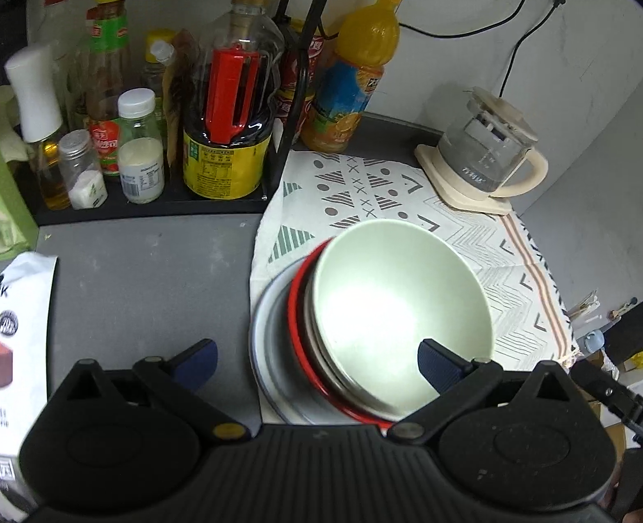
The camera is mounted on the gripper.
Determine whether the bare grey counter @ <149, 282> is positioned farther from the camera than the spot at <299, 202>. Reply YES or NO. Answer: NO
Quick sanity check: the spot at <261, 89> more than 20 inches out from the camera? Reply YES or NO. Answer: NO
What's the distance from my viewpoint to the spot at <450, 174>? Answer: The depth is 504 millimetres.
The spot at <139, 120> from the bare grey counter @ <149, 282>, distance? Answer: Looks like 166 millimetres.
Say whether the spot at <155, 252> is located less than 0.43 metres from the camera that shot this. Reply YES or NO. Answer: YES
